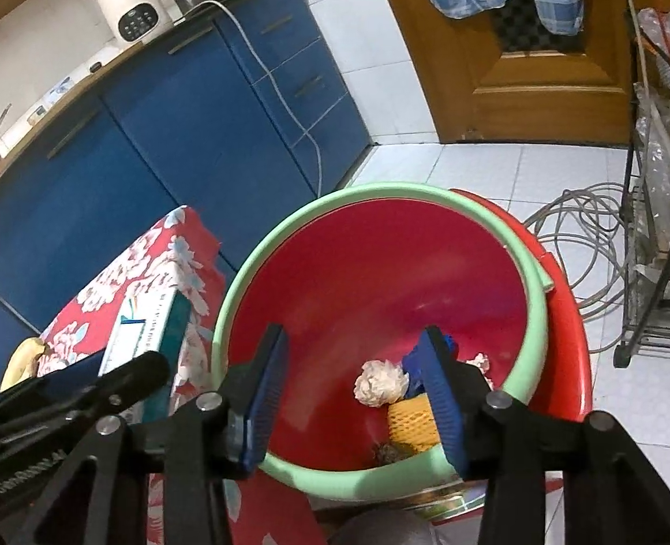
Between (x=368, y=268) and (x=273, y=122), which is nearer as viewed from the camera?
(x=368, y=268)

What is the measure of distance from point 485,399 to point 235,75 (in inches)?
39.57

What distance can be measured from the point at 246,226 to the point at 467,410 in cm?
96.7

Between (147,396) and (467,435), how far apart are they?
0.472ft

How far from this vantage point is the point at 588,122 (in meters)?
0.814

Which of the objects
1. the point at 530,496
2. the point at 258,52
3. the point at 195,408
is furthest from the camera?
the point at 258,52

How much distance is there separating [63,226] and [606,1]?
139.5 cm

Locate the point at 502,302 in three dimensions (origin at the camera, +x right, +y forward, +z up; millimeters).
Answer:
(144, 282, -28)

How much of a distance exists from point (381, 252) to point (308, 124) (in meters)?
0.887

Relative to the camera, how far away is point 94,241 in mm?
656

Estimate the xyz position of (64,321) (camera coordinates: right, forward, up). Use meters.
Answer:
(-0.409, 0.419, -0.083)

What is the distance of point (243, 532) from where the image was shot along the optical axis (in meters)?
0.156

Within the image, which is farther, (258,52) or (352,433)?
(258,52)

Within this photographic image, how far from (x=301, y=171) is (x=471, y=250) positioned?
908mm

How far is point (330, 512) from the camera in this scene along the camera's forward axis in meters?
0.358

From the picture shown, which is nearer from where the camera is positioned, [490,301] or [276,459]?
[276,459]

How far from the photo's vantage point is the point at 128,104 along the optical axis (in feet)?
2.110

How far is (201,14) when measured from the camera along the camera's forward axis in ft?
2.279

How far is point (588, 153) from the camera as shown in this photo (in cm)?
86.5

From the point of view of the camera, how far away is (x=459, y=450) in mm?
70

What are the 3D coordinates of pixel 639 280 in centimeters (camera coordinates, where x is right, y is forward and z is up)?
(60.2, 51.2, -3.1)

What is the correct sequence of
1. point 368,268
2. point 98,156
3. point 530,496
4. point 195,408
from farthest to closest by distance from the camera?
point 98,156, point 368,268, point 195,408, point 530,496

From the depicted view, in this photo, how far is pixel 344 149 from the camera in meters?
1.255
